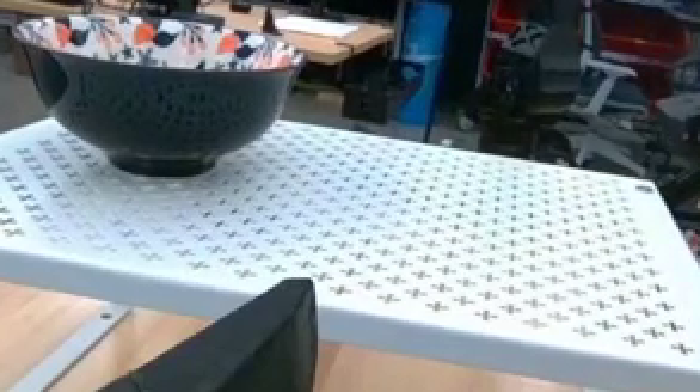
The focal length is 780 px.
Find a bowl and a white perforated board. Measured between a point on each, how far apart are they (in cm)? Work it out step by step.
Bowl: pixel (166, 89), depth ≈ 29.1 cm
White perforated board: pixel (488, 261), depth ≈ 29.1 cm
Offset in the image plane ≈ 13.8 cm
Depth offset = 29.1 - 29.1 = 0.0 cm
Total distance = √(offset in the image plane² + depth offset²) = √(13.8² + 0.0²) = 13.8 cm
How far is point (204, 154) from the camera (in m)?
0.319
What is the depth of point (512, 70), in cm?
72.7
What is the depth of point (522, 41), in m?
0.721
